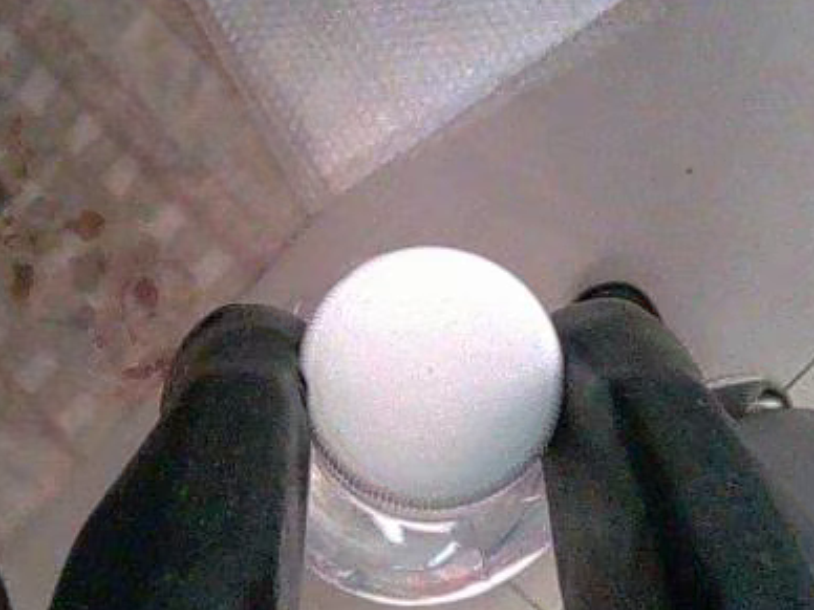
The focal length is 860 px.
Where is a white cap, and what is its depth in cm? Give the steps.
Pixel: (429, 349)
Endpoints: (432, 248), (432, 508)
Size in the image = 508 - 248 = 260 px
Physical size ≈ 2.7 cm
Distance from the camera = focal length · physical size / size in the image = 860 · 2.7 / 260 = 8.9 cm
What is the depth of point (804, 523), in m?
0.065
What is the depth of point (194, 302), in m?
0.686
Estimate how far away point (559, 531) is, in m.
0.085
